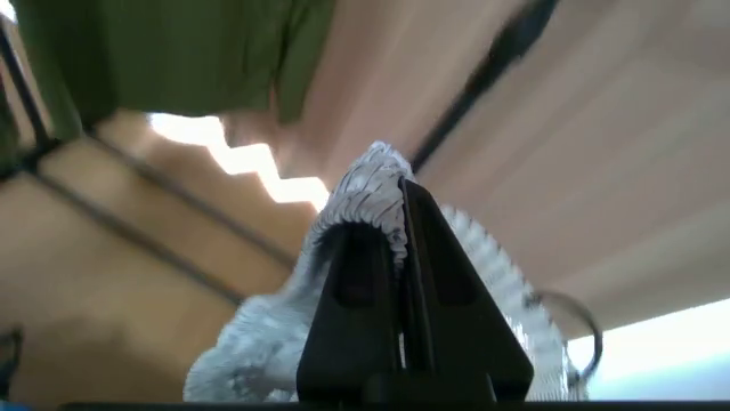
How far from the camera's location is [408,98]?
75.3 cm

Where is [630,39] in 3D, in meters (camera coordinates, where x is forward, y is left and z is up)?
(0.553, -0.407, 0.252)

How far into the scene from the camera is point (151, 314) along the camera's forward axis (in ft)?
2.391

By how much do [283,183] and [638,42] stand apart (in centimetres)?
78.5

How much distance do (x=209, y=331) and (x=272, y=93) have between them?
54.0 cm

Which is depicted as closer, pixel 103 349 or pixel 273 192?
pixel 103 349

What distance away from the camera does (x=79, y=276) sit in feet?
2.328

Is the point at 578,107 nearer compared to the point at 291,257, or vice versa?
the point at 578,107

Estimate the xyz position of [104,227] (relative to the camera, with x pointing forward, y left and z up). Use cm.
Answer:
(76.7, 54.4, -4.7)

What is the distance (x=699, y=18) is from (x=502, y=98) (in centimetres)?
28.2

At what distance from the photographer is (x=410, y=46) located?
67.1 cm

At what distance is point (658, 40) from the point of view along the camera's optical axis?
21.37 inches

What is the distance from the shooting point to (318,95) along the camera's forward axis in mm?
814

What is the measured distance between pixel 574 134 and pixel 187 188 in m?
0.839

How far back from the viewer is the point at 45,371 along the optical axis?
62.9 centimetres

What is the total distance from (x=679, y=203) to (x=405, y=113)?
0.524 meters

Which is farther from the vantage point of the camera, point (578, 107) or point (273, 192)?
point (273, 192)

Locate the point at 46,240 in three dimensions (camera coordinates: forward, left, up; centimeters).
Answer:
(71.7, 62.6, -6.9)

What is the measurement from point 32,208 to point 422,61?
827 mm

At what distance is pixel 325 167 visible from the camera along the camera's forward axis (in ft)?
3.236

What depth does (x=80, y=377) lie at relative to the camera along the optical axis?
2.111 ft
